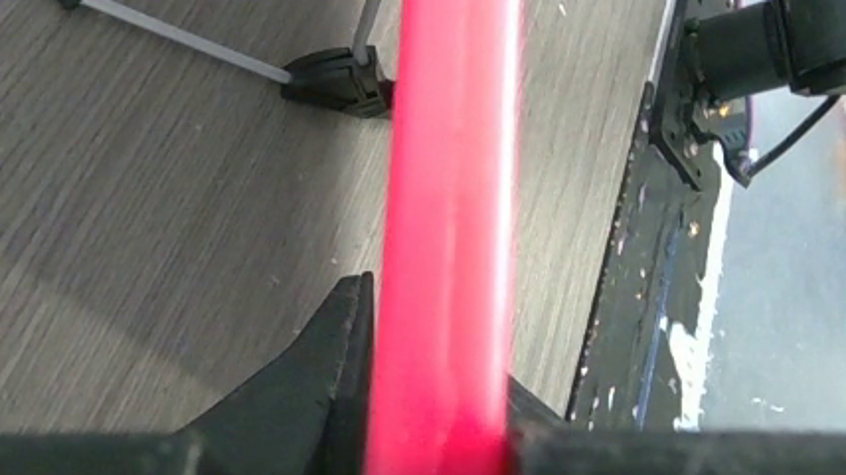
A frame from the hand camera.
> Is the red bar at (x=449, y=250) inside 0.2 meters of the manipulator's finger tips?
Yes
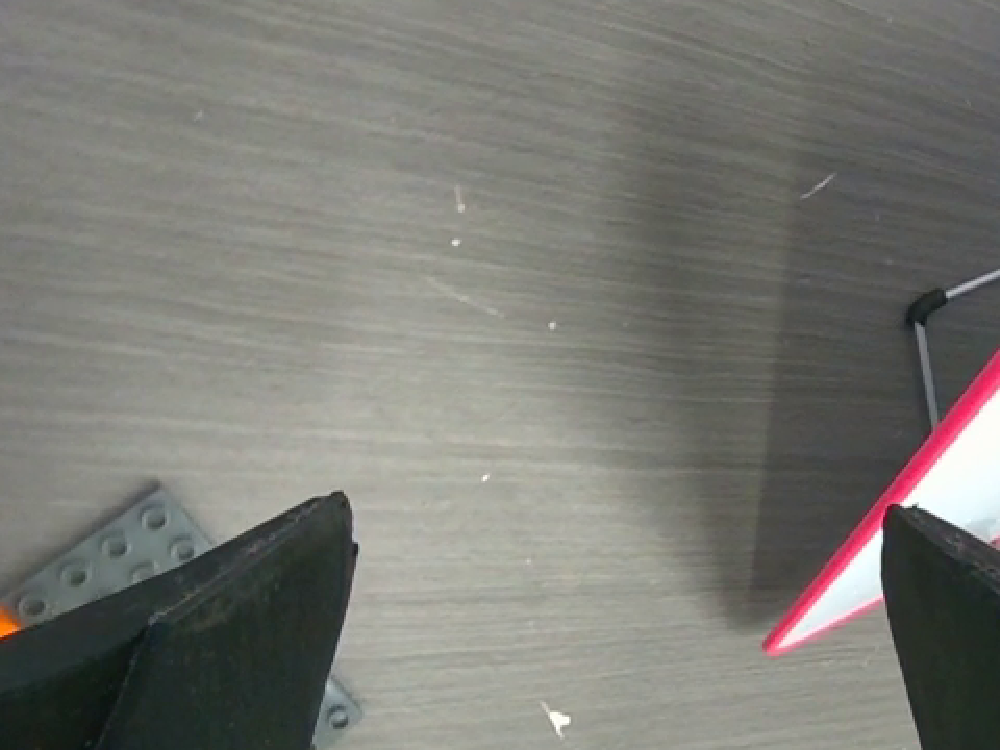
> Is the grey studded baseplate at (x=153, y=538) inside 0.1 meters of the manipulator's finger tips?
No
